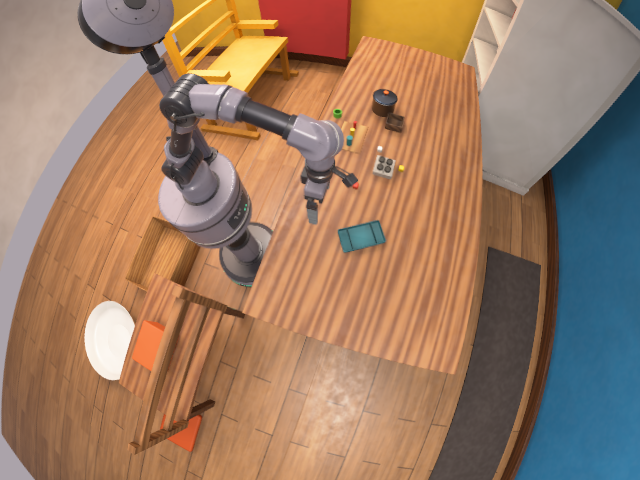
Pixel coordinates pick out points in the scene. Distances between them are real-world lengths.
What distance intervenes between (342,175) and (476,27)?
7.697 feet

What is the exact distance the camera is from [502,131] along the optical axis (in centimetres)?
164.6

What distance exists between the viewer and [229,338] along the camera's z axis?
178.4cm

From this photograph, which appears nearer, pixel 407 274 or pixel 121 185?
pixel 407 274

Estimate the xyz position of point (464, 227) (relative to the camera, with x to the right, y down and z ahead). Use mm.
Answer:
(646, -56, 1117)

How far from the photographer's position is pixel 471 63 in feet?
6.392

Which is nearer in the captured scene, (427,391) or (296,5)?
(427,391)

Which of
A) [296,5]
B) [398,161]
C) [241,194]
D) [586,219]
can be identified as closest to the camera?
[241,194]

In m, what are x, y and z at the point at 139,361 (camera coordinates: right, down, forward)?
(-0.959, 0.645, 1.149)

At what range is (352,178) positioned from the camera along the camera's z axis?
598 millimetres

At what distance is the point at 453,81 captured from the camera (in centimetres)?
147.8

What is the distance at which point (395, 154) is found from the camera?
4.122 feet

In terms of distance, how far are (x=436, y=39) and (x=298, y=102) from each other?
158.2 cm

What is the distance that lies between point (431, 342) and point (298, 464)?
1381 mm

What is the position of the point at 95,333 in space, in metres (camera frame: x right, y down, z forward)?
(-1.927, 0.803, 1.721)

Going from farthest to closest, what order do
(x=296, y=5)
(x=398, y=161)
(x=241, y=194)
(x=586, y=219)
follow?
(x=296, y=5) → (x=586, y=219) → (x=398, y=161) → (x=241, y=194)

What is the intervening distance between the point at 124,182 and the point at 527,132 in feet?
11.896

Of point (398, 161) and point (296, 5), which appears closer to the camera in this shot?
point (398, 161)

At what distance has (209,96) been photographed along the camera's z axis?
0.461 metres

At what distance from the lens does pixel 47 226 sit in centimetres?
217.0

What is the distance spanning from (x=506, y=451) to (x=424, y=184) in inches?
85.75

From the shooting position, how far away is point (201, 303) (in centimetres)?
109.6

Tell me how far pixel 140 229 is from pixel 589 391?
368.7cm
